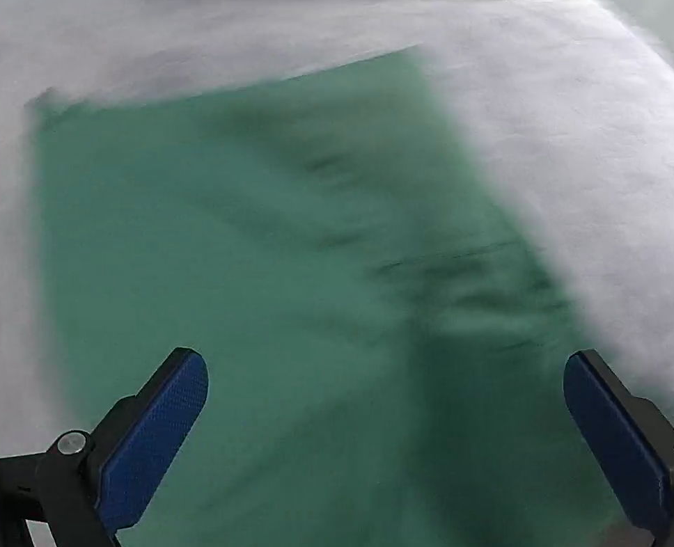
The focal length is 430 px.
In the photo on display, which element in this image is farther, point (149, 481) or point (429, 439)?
point (429, 439)

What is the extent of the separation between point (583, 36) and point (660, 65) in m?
0.104

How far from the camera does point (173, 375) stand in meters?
0.102

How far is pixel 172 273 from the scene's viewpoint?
0.218m

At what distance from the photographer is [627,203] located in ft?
0.832

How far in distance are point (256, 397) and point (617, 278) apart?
0.226m

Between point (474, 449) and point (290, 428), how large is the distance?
0.086 metres

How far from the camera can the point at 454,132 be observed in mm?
267

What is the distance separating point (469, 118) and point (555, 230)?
10.0 cm

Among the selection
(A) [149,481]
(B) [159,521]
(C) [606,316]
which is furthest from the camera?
(C) [606,316]

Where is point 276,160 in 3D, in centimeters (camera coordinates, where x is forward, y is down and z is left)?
(24.5, -6.5, 3.6)

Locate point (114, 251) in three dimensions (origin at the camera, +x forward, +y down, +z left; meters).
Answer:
(0.221, -0.009, 0.127)

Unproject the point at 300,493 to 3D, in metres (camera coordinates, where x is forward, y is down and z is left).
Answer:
(0.175, 0.099, 0.018)

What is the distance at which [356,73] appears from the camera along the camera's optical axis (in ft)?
0.893

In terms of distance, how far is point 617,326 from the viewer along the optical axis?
22.1cm

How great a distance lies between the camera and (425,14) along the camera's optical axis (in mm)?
326

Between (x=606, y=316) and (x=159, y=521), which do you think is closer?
(x=159, y=521)

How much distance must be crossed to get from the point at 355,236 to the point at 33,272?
0.198 meters

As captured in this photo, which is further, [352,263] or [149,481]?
[352,263]

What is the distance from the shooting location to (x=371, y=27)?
31.1 cm

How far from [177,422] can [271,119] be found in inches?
7.89

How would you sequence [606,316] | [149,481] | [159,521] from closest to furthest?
[149,481], [159,521], [606,316]

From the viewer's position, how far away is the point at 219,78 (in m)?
0.276
